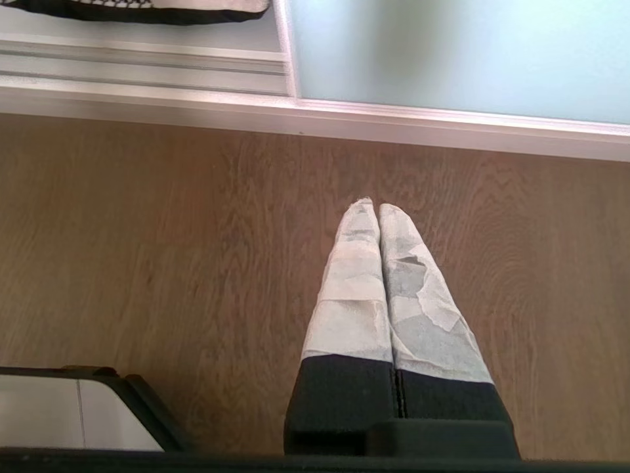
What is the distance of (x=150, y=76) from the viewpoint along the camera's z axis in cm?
71.8

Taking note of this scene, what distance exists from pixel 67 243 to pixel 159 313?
199mm

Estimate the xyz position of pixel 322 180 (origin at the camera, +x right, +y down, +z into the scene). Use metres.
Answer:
(0.014, -0.095, 0.724)

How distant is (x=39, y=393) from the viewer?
0.39 m

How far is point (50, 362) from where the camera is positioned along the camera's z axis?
65.4cm

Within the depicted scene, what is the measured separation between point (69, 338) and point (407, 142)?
63.1 centimetres

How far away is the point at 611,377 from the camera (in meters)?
0.62

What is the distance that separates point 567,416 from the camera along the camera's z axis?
609mm

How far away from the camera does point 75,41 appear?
29.11 inches

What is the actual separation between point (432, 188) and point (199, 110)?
41.7 centimetres

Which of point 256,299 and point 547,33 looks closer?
point 547,33

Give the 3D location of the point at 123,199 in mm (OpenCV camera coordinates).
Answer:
(-324, -63, 728)

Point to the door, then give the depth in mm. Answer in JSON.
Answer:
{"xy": [504, 52], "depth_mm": 530}

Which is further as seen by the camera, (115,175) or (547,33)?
(115,175)

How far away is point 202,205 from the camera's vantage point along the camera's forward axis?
0.72 meters

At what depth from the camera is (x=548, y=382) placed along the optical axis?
2.044 ft

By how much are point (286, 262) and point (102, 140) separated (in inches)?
15.64

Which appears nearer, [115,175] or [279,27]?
[279,27]
